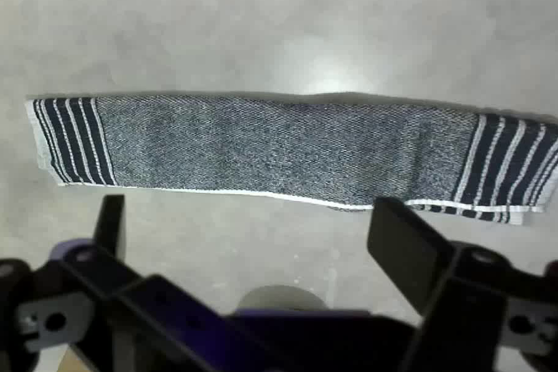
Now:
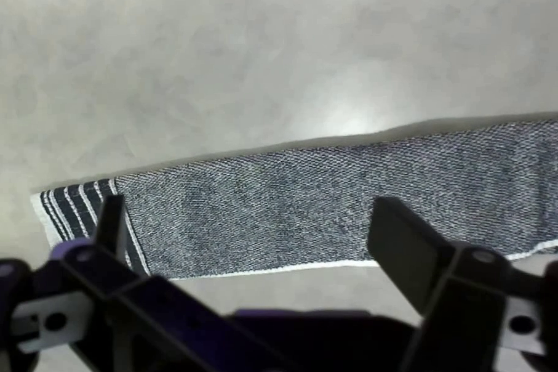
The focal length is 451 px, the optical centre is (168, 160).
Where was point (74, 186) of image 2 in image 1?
[61, 99]
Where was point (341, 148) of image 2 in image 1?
[276, 102]
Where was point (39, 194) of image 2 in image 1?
[32, 101]
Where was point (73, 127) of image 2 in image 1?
[67, 49]
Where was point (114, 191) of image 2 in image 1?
[94, 109]
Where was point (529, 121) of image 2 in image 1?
[419, 105]
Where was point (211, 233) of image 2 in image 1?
[167, 155]
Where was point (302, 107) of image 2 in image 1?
[252, 65]
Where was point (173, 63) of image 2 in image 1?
[155, 10]
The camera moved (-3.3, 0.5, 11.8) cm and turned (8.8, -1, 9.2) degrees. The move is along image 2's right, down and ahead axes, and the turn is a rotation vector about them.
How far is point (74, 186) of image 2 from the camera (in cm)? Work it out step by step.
Same point in image 1: (61, 99)
Lens distortion: small
Without the rotation = (61, 99) rotated by (-8.8, 1, -9.2) degrees = (67, 185)
Parallax in x = 67 - 74 = -7 px, too small to triangulate
Depth by eye: about 52.8 cm
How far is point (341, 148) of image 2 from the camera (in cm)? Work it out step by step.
Same point in image 1: (276, 102)
Lens distortion: small
Without the rotation = (276, 102) rotated by (-8.8, 1, -9.2) degrees = (278, 154)
Parallax in x = 278 - 341 = -63 px
Pixels from centre = 278 - 168 = 110 px
Depth = (focal length * move right - pixels from centre * move ahead) / parallax = (451 * (-3.3) - 110 * 11.8) / (-63) = (-1488.3 - 1298) / (-63) = -2786.3 / (-63) = 44.2 cm
